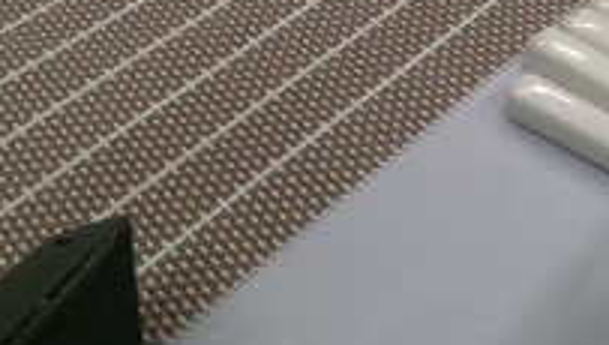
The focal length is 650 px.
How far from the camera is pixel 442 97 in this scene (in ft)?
0.40

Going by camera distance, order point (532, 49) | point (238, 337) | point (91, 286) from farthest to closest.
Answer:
1. point (532, 49)
2. point (238, 337)
3. point (91, 286)

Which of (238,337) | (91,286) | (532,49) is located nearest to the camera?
(91,286)

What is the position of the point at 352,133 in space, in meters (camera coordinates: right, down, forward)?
(0.009, -0.007, 0.120)

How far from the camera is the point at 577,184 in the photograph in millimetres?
112

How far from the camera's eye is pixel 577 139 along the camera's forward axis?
11.2 centimetres

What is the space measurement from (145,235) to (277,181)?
0.02 meters

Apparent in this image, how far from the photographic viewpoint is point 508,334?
0.10m

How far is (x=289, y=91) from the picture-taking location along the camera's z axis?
4.95 inches

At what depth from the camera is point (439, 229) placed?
0.356 ft

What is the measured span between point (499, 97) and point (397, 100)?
0.063 feet

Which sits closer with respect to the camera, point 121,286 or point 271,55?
point 121,286

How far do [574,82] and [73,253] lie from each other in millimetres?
89

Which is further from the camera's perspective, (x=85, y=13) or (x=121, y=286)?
(x=85, y=13)

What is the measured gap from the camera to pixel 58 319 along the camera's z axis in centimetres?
7.0

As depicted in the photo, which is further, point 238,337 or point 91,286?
point 238,337

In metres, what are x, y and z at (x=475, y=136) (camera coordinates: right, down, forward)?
(0.031, -0.006, 0.118)

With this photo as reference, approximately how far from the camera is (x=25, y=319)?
67mm

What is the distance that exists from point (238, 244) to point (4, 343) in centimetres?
5.0

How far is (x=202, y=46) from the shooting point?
0.435 feet

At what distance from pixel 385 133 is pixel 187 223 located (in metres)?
0.04

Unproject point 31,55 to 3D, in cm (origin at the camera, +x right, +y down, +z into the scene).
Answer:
(-5.4, -2.3, 13.4)

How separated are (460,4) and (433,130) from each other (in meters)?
0.03
